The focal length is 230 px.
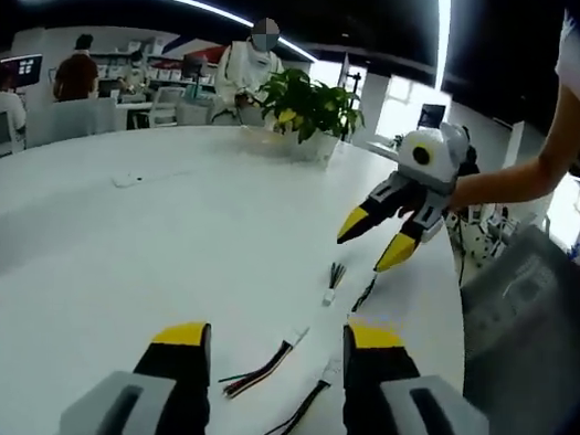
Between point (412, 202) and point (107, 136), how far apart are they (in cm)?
98.0

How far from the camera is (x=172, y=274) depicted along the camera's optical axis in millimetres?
217

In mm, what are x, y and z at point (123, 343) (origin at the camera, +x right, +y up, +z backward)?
(-132, -102, -130)

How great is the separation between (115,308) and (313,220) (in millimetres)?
328

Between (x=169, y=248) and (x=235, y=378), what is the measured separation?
0.562 ft

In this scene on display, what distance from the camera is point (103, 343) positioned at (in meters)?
0.120

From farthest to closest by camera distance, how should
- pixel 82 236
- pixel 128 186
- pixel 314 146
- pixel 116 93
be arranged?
pixel 116 93
pixel 314 146
pixel 128 186
pixel 82 236

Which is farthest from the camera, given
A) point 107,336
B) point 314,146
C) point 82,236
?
point 314,146

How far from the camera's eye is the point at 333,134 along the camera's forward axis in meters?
0.759

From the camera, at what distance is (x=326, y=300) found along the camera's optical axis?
233 mm

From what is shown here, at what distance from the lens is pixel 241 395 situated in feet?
0.420

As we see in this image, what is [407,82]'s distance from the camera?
4177 millimetres

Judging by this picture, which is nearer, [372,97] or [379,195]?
[379,195]

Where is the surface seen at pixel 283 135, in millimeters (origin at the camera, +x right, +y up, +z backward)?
(-21, 278, -755)

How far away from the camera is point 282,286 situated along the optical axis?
24.5cm

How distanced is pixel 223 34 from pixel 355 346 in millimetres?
6532

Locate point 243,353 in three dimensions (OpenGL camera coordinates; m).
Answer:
(-0.036, -0.110, -0.162)

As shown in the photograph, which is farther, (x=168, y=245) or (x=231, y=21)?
(x=231, y=21)

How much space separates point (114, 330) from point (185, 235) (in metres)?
0.161

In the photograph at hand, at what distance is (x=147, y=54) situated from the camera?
12.320 ft

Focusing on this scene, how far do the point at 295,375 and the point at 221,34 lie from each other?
6555 millimetres

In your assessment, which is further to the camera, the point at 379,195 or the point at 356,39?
the point at 356,39

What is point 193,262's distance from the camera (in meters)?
0.241
